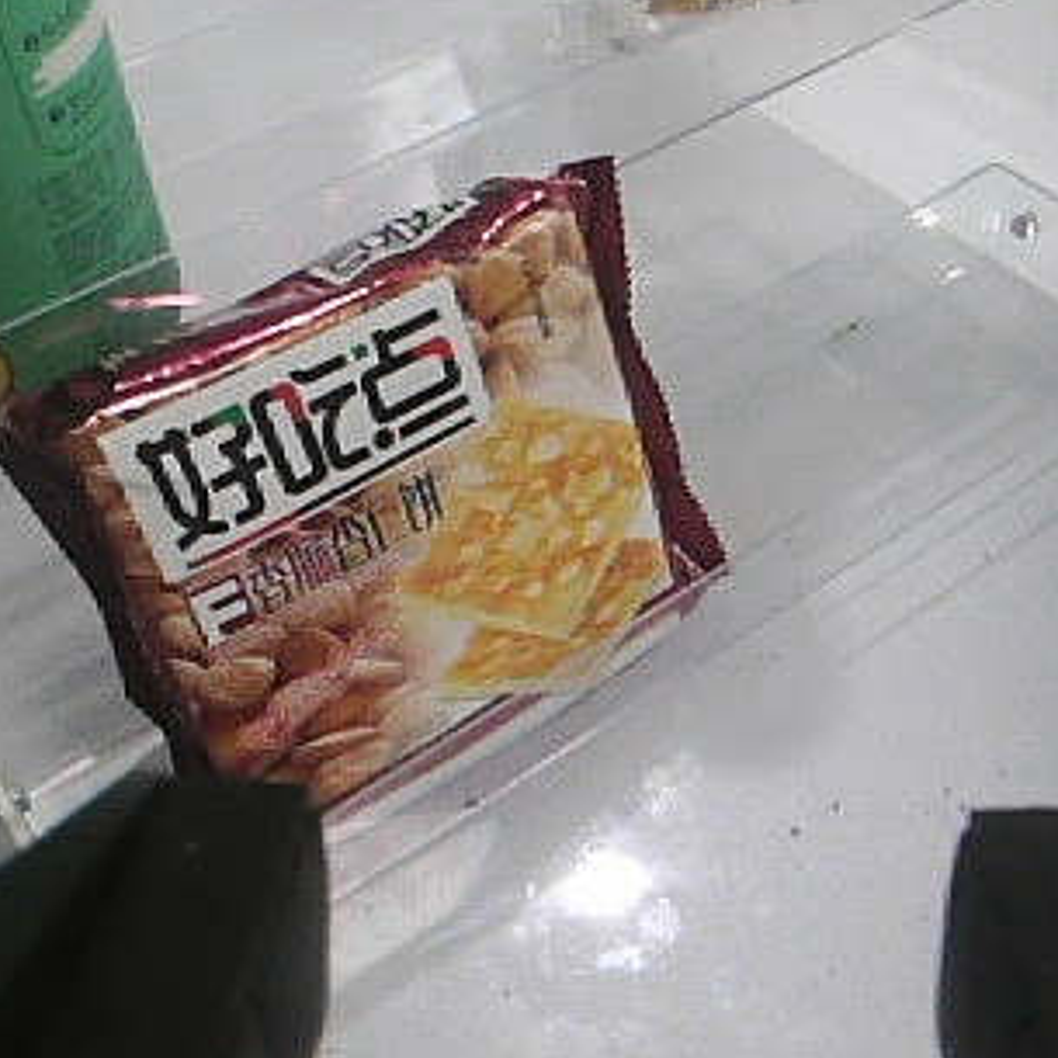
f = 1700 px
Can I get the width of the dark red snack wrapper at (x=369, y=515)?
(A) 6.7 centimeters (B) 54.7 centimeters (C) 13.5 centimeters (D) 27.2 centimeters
(C) 13.5 centimeters
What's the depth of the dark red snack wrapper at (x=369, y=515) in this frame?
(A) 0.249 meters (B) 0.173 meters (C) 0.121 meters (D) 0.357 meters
(D) 0.357 meters
